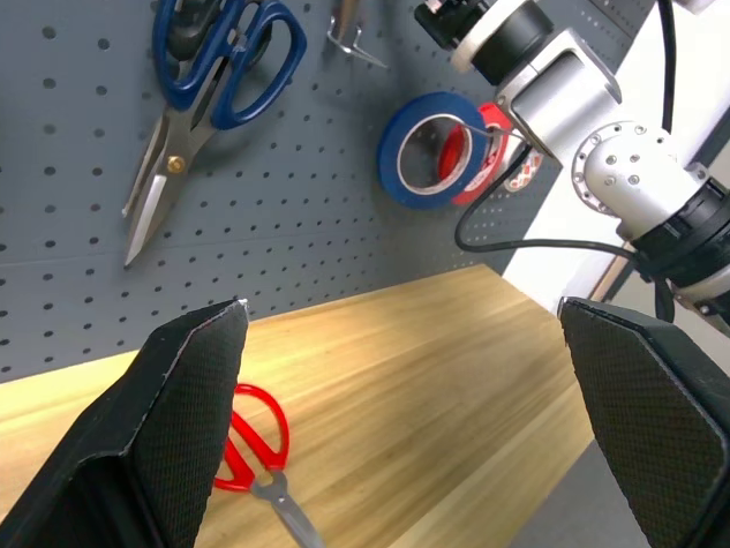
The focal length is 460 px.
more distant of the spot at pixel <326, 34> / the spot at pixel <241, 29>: spot at pixel <326, 34>
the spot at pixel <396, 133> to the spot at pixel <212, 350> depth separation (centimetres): 31.5
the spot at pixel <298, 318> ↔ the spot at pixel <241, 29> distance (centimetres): 29.1
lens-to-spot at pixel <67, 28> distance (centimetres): 22.1
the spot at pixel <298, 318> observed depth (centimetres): 47.7
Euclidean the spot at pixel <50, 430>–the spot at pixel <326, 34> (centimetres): 32.6
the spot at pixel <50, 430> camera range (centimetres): 28.9
